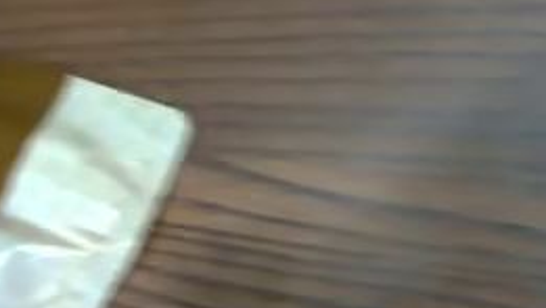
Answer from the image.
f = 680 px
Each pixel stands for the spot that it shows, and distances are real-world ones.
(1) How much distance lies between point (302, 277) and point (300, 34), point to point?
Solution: Roughly 0.073 m
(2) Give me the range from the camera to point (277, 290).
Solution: Roughly 0.205 m
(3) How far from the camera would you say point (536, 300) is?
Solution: Roughly 0.186 m
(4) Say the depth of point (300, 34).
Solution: Roughly 0.210 m
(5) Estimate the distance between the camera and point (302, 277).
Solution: Roughly 0.203 m
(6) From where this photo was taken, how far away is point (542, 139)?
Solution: Roughly 0.188 m
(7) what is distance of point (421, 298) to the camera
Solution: Roughly 0.194 m
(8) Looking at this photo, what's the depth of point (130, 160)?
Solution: Roughly 0.214 m
